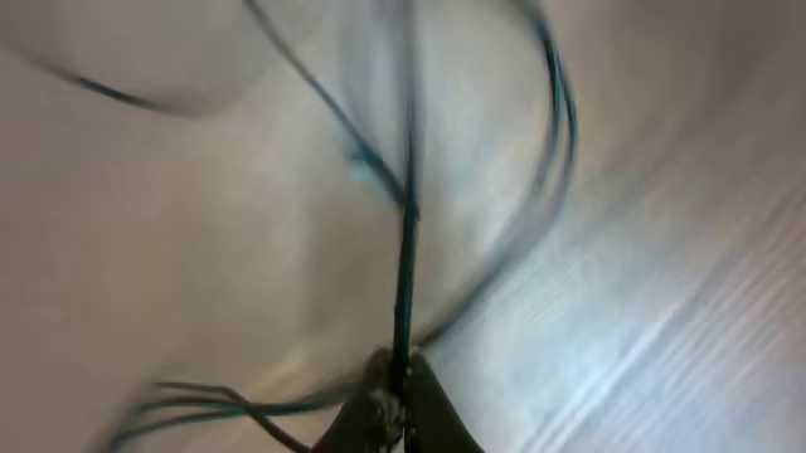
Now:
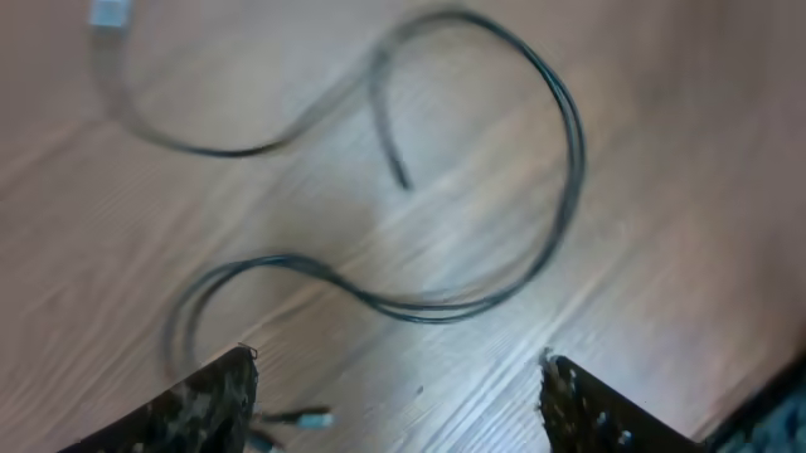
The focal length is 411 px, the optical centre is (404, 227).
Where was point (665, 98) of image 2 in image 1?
[757, 60]
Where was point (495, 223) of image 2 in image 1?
[527, 251]
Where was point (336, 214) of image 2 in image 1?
[327, 258]
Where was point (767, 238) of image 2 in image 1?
out of view
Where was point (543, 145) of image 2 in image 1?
[585, 145]
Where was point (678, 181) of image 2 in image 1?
[779, 173]
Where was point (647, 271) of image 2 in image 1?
[739, 295]
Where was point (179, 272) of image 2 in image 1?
[156, 340]
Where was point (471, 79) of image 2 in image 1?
[481, 70]
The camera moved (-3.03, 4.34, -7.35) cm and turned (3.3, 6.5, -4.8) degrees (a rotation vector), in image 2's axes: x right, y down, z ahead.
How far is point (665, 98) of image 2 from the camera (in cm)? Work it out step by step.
Match in image 1: (757, 60)
Lens distortion: small
Without the rotation = (757, 60) rotated by (-3.3, -6.5, 4.8) degrees = (688, 125)
Disparity in y = 125 - 98 = 27 px
Pixels from centre = 125 - 227 = -102 px
Depth = (focal length * move down - pixels from centre * move ahead) / disparity = (411 * 4.34 - (-102) * (-7.35)) / 27 = (1783.74 - 749.7) / 27 = 1034.04 / 27 = 38.3 cm
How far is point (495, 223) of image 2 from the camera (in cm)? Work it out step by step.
Match in image 1: (527, 251)
Lens distortion: small
Without the rotation = (527, 251) rotated by (-3.3, -6.5, 4.8) degrees = (475, 282)
Disparity in y = 282 - 223 = 59 px
Pixels from centre = 282 - 227 = 55 px
Depth = (focal length * move down - pixels from centre * move ahead) / disparity = (411 * 4.34 - 55 * (-7.35)) / 59 = (1783.74 - (-404.25)) / 59 = 2187.99 / 59 = 37.1 cm
